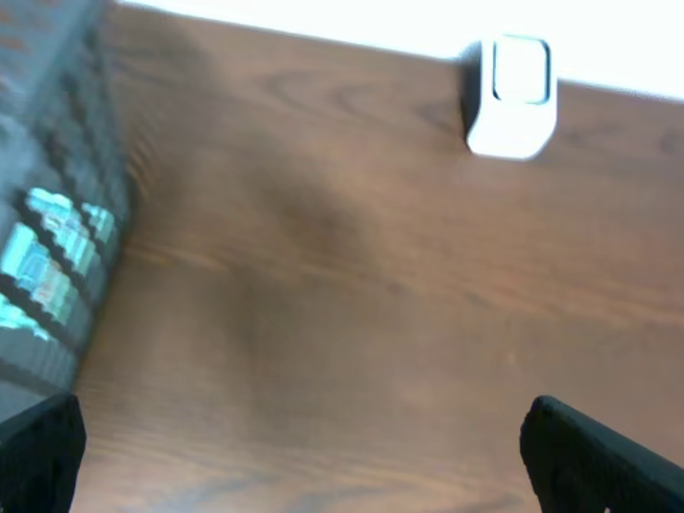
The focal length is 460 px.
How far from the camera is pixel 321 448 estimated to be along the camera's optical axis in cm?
41.2

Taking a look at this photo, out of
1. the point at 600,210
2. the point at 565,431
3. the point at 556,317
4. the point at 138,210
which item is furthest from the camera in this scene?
the point at 600,210

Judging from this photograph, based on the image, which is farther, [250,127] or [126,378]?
[250,127]

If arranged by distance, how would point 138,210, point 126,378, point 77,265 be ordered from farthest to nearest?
point 138,210 → point 126,378 → point 77,265

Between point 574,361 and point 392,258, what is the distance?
0.214m

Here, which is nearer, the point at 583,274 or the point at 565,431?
the point at 565,431

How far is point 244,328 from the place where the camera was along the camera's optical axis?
44.2 cm

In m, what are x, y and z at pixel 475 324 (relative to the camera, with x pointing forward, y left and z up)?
(0.493, -0.136, -0.070)

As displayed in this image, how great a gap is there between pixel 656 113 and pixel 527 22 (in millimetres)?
240

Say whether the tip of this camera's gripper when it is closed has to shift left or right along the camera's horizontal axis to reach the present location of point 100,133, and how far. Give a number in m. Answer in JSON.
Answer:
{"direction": "left", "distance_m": 0.154}

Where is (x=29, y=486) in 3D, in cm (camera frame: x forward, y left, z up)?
(7.5, 5.4, -4.0)

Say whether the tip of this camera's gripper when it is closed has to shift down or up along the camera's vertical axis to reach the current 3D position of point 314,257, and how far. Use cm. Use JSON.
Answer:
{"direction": "up", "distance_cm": 3.3}

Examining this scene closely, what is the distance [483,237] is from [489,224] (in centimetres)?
1.9

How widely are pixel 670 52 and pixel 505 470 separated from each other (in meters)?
0.567

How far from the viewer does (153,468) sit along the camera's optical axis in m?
0.376

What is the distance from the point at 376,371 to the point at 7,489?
1.310 feet

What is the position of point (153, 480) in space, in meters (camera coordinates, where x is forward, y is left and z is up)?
(0.372, 0.158, -0.188)

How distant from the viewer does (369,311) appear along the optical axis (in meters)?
0.476

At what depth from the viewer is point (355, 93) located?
592 millimetres

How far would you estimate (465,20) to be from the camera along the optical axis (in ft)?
1.942

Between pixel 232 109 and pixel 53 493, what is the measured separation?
0.520 meters

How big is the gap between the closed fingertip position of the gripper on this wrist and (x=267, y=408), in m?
0.343

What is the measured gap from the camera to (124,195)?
406mm

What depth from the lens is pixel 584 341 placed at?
1.673ft

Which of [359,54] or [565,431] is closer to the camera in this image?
[565,431]

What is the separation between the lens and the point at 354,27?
23.82 inches

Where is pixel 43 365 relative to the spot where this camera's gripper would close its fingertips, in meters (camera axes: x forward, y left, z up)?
(0.190, 0.186, -0.038)
